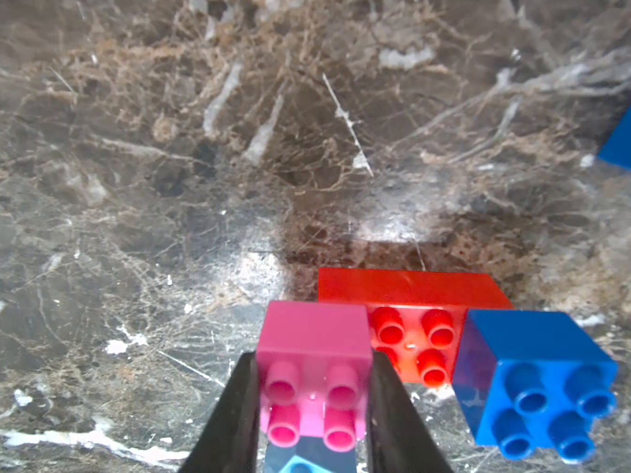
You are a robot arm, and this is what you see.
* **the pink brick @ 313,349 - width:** 3 centimetres
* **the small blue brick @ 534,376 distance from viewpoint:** 8 centimetres
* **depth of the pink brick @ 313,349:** 8 centimetres
